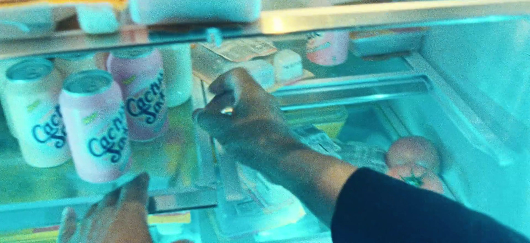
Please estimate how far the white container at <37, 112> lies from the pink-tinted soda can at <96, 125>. 7.1 cm
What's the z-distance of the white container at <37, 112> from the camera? 74.0 cm
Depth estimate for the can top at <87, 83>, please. 73.0 cm
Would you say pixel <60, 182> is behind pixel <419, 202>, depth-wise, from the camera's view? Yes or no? yes
